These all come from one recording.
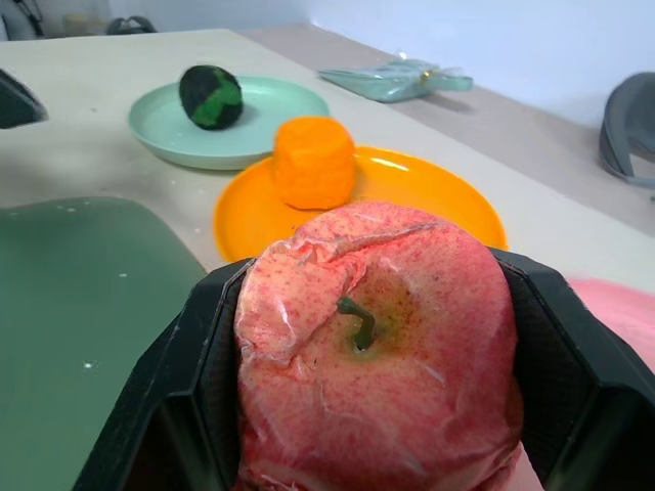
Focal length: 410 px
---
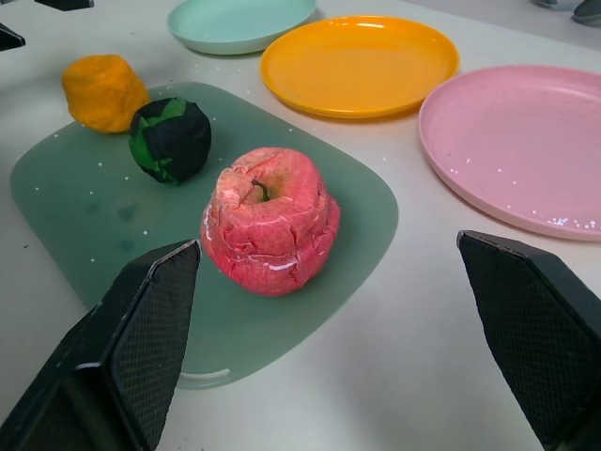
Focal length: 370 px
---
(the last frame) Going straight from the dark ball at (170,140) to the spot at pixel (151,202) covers 51 millimeters.
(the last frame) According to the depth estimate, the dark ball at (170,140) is 256 millimeters from the camera.
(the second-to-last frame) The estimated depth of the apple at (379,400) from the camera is 60 millimeters.
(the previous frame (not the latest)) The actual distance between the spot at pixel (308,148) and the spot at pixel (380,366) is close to 229 millimeters.
